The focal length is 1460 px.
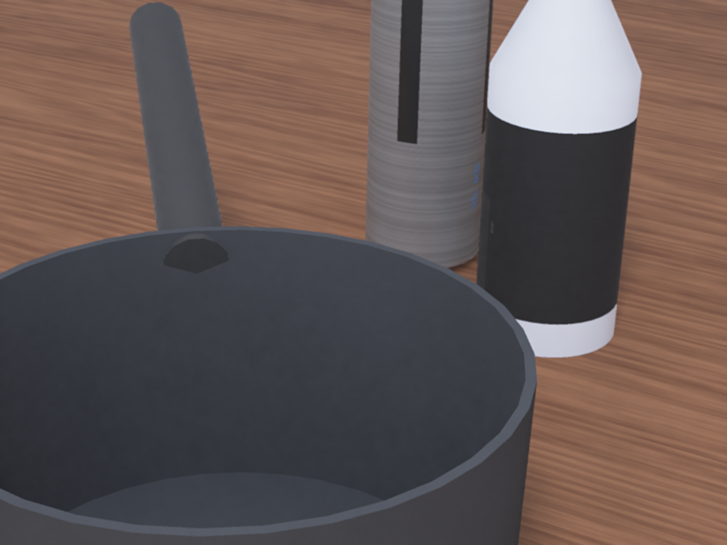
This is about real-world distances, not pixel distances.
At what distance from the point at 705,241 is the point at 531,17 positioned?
0.648 ft

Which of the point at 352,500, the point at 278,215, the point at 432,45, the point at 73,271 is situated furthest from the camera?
the point at 278,215

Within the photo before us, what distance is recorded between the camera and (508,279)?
591 millimetres

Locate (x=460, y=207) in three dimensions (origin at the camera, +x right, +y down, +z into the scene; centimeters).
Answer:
(4.3, -2.9, 65.5)

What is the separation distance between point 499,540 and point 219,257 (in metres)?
0.15

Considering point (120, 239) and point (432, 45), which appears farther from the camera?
point (432, 45)

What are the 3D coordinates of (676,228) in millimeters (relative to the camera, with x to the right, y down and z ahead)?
(154, -22, 721)

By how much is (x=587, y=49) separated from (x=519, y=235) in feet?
0.26

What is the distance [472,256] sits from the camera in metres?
0.67

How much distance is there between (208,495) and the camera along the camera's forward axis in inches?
19.53

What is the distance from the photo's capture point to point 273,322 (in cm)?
48.5

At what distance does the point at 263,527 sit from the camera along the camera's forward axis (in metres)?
0.33

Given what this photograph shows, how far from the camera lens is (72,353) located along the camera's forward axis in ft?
1.53

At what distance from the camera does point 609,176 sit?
570mm

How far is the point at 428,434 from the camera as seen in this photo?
1.549 ft

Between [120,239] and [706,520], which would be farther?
[706,520]

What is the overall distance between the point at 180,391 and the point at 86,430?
1.33 inches

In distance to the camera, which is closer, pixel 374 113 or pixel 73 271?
pixel 73 271

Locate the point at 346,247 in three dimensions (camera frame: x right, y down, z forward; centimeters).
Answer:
(-0.5, -0.8, 46.7)

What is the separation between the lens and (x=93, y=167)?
2.548 feet

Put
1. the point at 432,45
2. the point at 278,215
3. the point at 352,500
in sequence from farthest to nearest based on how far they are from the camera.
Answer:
the point at 278,215 → the point at 432,45 → the point at 352,500

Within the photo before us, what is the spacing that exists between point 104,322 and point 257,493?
80mm

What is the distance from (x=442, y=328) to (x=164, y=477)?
0.12 meters
